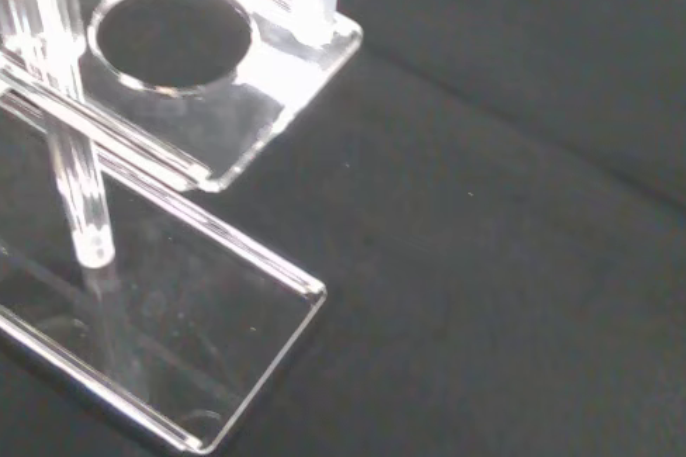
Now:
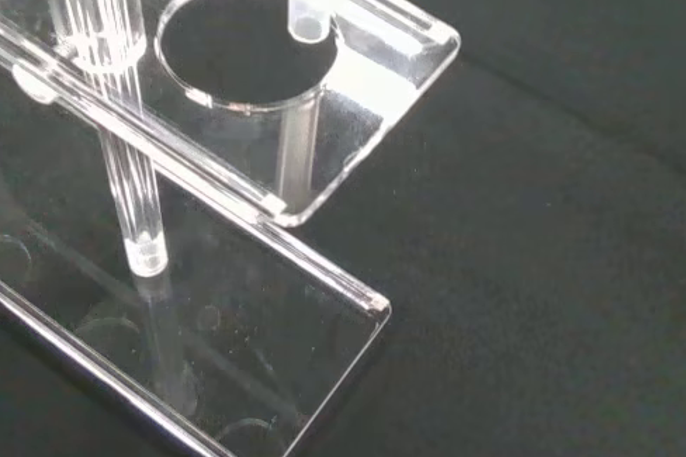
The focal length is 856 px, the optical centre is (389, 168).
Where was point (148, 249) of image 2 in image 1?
[94, 240]
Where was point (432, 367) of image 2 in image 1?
[364, 344]
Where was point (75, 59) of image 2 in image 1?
[20, 53]
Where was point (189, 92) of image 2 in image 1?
[121, 78]
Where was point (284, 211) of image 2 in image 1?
[207, 178]
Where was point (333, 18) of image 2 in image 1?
[250, 15]
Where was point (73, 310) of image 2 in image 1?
[25, 301]
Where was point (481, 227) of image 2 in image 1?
[410, 216]
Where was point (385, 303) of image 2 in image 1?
[320, 286]
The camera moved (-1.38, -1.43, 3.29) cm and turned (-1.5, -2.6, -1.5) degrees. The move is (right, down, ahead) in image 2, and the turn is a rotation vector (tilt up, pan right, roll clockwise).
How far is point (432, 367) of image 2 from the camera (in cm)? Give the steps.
Same point in image 1: (364, 344)
Lens distortion: small
Without the rotation = (364, 344) rotated by (1.5, 2.6, 1.5) degrees = (399, 320)
Shift in y = 320 - 367 = -47 px
Pixels from centre = 320 - 168 = 152 px
Depth = (focal length × move down - pixels from centre × move ahead) / shift = (856 × (-1.43) - 152 × 3.29) / (-47) = (-1224.08 - 500.08) / (-47) = -1724.16 / (-47) = 36.7 cm
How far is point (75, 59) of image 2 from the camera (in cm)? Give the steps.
Same point in image 1: (20, 53)
Lens distortion: small
Without the rotation = (20, 53) rotated by (1.5, 2.6, 1.5) degrees = (67, 23)
Shift in y = 23 - 59 = -36 px
Pixels from centre = 23 - 168 = -145 px
Depth = (focal length × move down - pixels from centre × move ahead) / shift = (856 × (-1.43) - (-145) × 3.29) / (-36) = (-1224.08 - (-477.05)) / (-36) = -747.03 / (-36) = 20.8 cm
